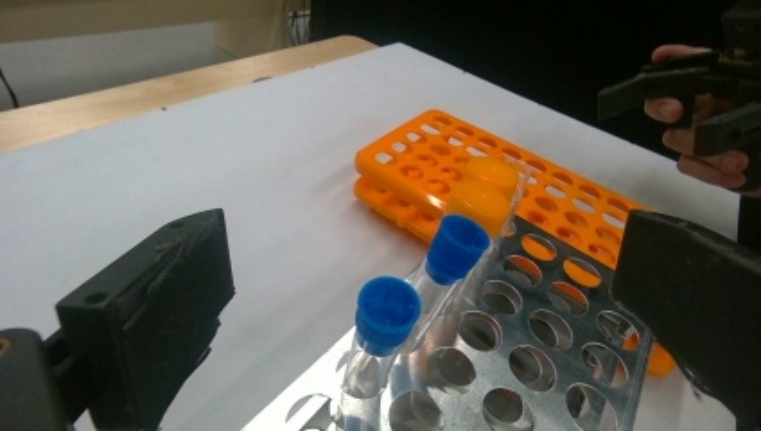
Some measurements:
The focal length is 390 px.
Input: With the gripper opened to 30 millimeters, will the blue cap at (460, 241) fit between the fingers? Write 1 for yes and 0 for no.
Output: 1
Input: Say the depth of the blue cap at (460, 241).
Output: The depth is 123 millimeters.
Input: Along whichever side is longest, how long is the blue cap at (460, 241)?
Output: Roughly 22 millimeters at its longest.
